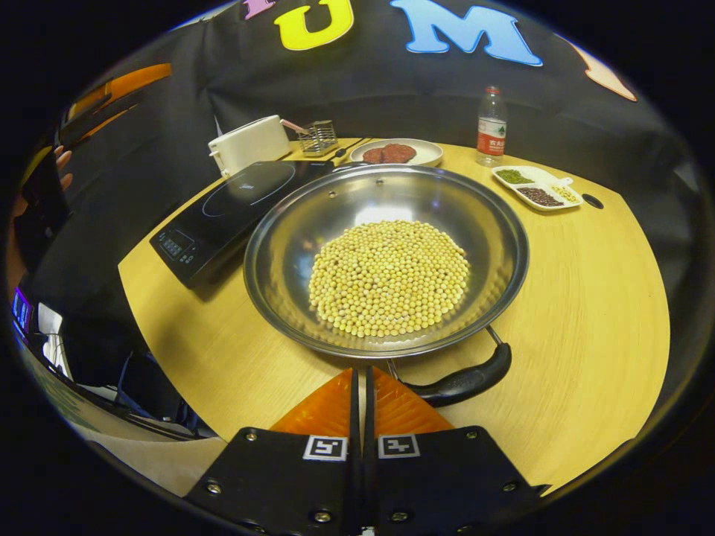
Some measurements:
Question: How far off is the surface at 302,162 from whoever took this picture (cm)?
Answer: Approx. 42.5 cm.

Question: Find the distance between the surface at 304,411 and the camera. [cm]
Answer: Approx. 9.1 cm.

Question: What's the range from the camera to the surface at 392,307 (cm)?
Answer: Approx. 21.7 cm.

